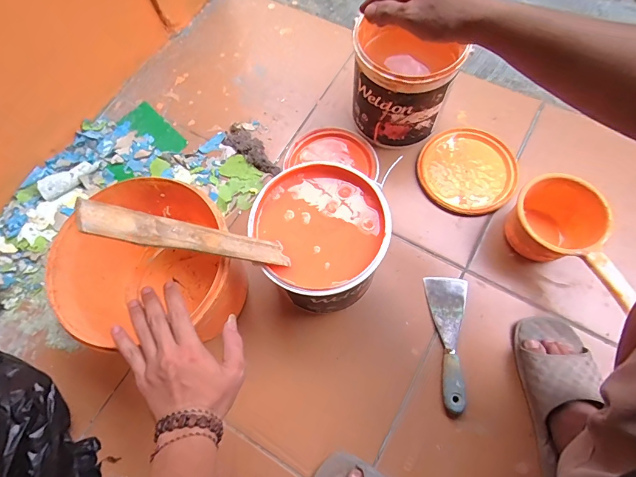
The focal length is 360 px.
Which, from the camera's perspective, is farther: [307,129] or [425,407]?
[307,129]

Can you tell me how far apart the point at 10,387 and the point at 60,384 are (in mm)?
93

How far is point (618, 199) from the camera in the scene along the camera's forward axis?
2.255 ft

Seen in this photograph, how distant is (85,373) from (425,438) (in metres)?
0.540

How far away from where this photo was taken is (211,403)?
1.111 feet

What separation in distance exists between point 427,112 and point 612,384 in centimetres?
46.0

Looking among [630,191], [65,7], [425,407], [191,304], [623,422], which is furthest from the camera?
[65,7]

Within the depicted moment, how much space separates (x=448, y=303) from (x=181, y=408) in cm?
42.9

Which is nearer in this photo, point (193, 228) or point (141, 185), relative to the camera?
point (193, 228)

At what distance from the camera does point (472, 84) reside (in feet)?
2.418

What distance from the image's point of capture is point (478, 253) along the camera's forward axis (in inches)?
24.61

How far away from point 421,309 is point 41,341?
63.6 centimetres

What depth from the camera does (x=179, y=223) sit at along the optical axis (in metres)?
0.362

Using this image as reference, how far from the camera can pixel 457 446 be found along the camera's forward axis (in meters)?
0.521

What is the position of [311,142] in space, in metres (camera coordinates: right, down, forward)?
(-0.013, -0.184, 0.692)

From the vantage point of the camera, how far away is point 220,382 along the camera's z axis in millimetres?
347

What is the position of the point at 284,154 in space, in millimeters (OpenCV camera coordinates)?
(-65, -164, 706)

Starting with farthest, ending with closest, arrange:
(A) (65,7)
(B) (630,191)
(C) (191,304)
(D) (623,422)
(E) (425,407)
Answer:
(A) (65,7) → (B) (630,191) → (C) (191,304) → (E) (425,407) → (D) (623,422)

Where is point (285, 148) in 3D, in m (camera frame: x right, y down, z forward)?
(-0.064, -0.178, 0.707)

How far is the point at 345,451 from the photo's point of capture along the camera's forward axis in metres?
0.537

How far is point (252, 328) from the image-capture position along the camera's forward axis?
0.579 m

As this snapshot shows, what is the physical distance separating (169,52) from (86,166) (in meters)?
0.324

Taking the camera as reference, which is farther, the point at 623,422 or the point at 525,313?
the point at 525,313
